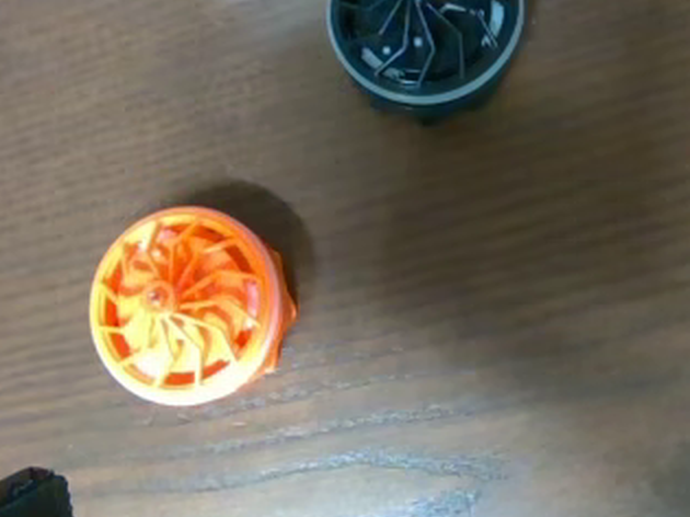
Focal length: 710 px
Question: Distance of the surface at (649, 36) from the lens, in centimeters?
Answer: 19.6

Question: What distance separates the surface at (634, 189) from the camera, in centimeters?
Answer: 19.1

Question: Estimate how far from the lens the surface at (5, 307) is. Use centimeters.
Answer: 22.4

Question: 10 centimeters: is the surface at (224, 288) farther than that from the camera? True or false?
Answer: True

